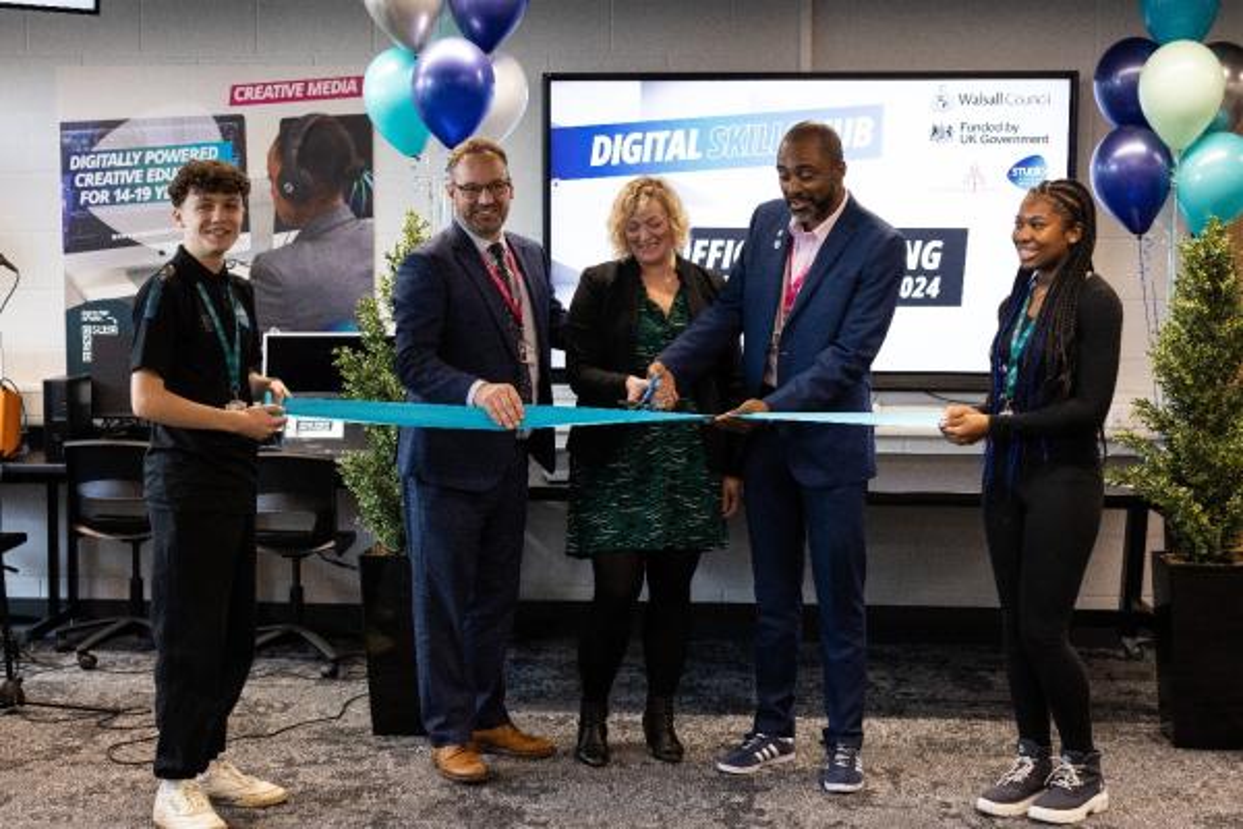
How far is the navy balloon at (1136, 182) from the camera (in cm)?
476.6
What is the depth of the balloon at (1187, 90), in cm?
451.2
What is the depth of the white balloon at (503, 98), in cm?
485.2
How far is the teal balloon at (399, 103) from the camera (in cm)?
481.1
